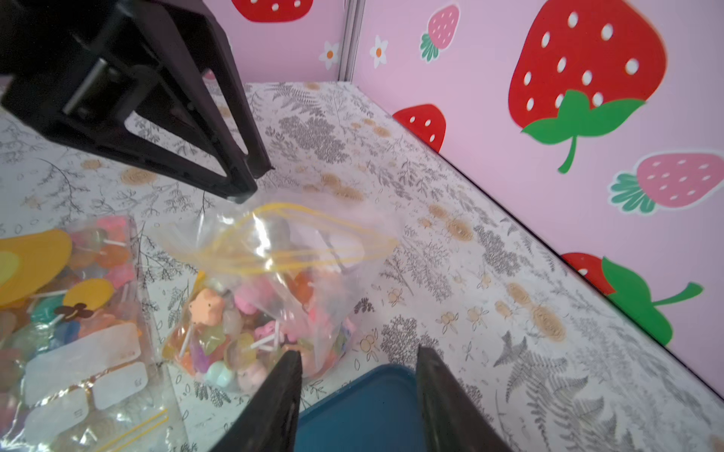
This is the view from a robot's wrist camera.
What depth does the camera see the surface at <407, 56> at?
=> approx. 55.9 cm
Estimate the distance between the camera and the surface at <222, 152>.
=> approx. 11.7 cm
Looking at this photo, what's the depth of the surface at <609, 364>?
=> approx. 28.5 cm
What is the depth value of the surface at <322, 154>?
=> approx. 43.1 cm
